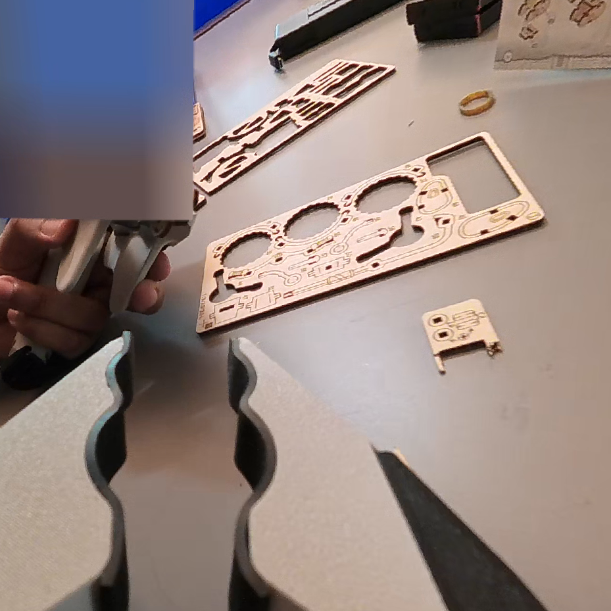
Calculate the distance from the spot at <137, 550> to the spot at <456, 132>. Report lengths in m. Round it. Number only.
0.29

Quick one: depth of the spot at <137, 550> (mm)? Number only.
191

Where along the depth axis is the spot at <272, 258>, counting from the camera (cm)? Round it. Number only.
31

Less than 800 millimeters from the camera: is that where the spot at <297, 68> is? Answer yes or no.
Yes.

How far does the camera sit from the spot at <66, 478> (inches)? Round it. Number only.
3

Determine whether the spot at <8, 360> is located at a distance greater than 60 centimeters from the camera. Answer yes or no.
No.

